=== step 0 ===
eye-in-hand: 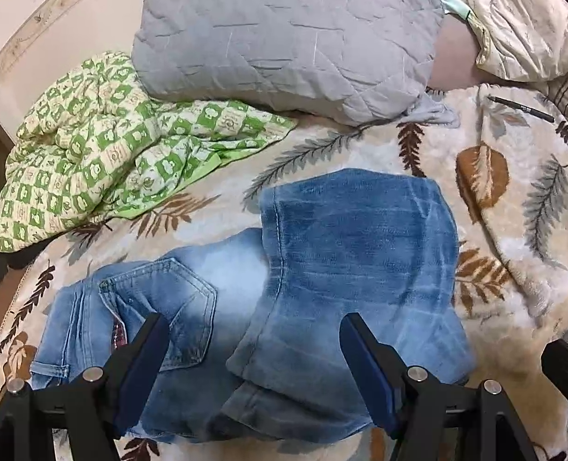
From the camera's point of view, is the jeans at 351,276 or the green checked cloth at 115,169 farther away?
The farther one is the green checked cloth.
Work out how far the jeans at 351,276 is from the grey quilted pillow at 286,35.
About 14.6in apart.
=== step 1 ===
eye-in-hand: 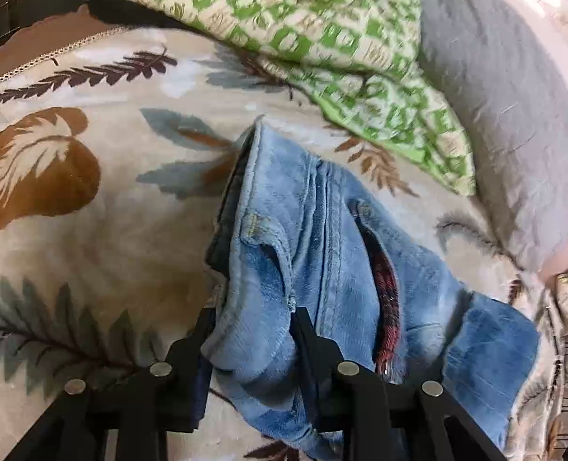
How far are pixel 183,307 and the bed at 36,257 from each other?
Around 3.7in.
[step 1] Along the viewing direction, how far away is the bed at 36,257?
It's roughly 4.4in from the lens.
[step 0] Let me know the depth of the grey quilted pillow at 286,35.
Its depth is about 14.2in.
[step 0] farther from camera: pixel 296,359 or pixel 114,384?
Pixel 296,359, I'd say.
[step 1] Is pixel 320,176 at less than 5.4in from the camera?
no
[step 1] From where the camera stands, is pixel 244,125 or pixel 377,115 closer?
Pixel 244,125 is closer to the camera.
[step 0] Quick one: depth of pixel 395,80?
Looks like 13.9in.
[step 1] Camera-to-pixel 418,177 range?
It's about 14.4in away.
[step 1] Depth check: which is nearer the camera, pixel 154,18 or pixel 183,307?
pixel 183,307
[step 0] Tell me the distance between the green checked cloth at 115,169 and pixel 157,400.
Around 14.2in.
